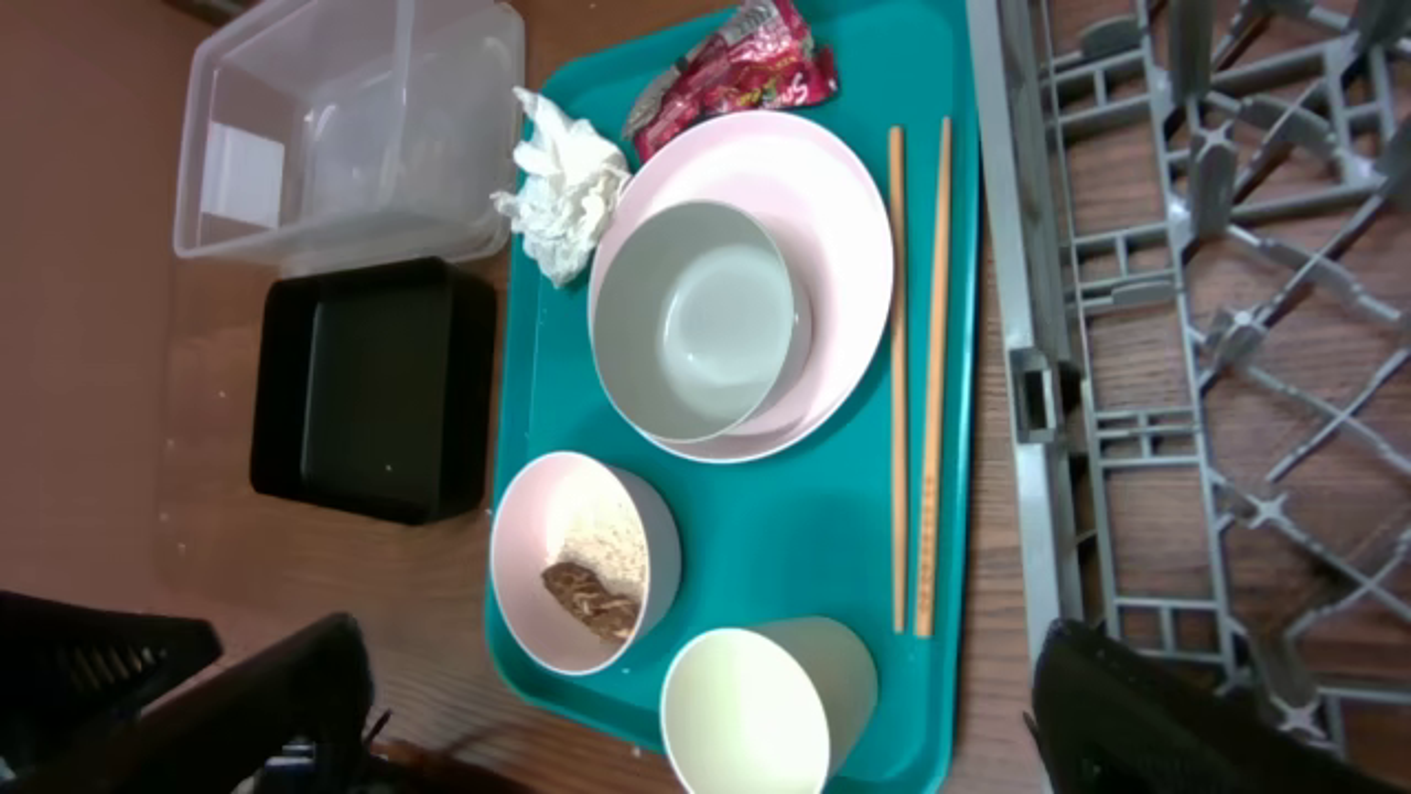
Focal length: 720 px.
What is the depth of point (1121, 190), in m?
0.295
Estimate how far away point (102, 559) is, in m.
0.810
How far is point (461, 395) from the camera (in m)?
0.487
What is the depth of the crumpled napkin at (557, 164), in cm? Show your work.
Real span ≈ 8.5 cm
Edges: (522, 242), (578, 119)
Span in the image = √((578 - 522)² + (242 - 119)²) = 135 px
Depth = focal length · real span / span in the image = 720 · 8.5 / 135 = 45.3 cm
